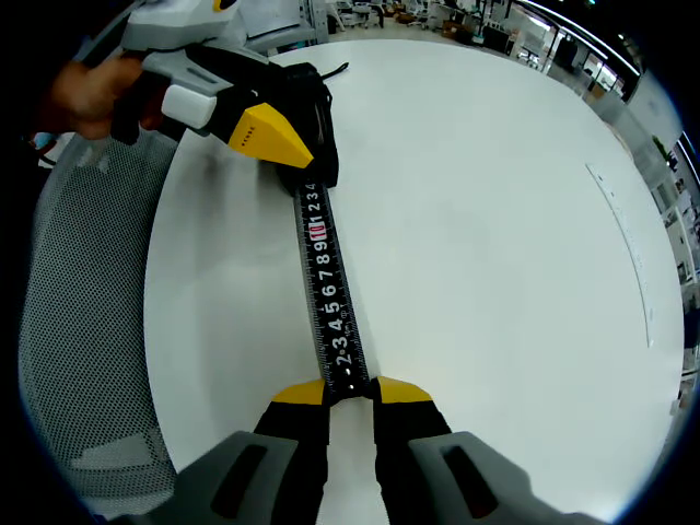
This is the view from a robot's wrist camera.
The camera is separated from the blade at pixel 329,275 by 5.1 in.
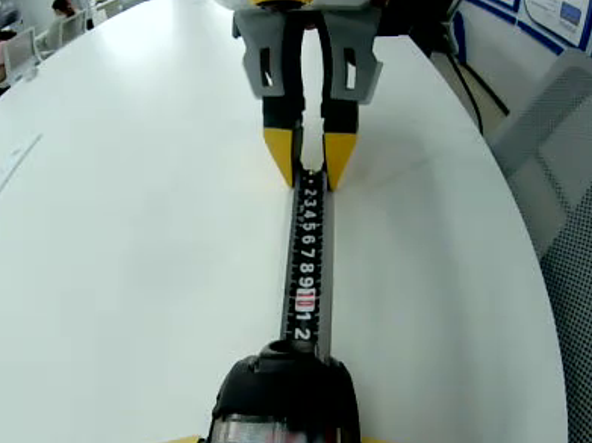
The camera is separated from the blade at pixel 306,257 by 7.6 in.
